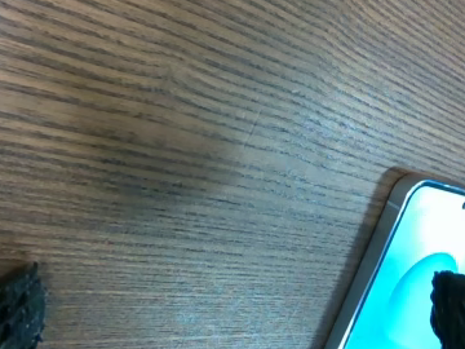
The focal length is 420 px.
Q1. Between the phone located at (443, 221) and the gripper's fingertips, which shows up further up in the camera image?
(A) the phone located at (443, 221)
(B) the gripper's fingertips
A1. A

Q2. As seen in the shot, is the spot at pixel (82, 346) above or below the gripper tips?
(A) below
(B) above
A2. A

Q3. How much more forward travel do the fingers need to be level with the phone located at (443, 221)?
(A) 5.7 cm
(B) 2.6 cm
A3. A

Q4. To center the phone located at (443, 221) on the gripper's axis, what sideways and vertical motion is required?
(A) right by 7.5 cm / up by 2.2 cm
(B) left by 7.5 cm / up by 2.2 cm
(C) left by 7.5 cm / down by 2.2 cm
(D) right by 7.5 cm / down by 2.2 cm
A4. D

